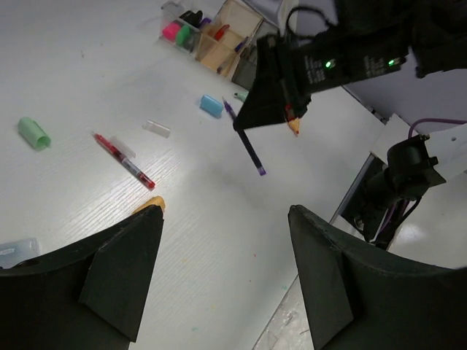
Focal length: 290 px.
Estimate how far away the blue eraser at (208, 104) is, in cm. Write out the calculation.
True size ≈ 4.1 cm
Opposite edges: (201, 100), (221, 112)
Size in the image = √((221 - 201)² + (112 - 100)²) = 23 px
Depth = focal length × true size / size in the image = 290 × 4.1 / 23 = 51.7 cm
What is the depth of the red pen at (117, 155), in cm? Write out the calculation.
True size ≈ 12.4 cm
Opposite edges: (93, 132), (153, 188)
Size in the image = √((153 - 93)² + (188 - 132)²) = 82 px
Depth = focal length × true size / size in the image = 290 × 12.4 / 82 = 43.9 cm
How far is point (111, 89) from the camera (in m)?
0.464
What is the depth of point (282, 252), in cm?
43.9
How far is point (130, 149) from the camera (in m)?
0.425
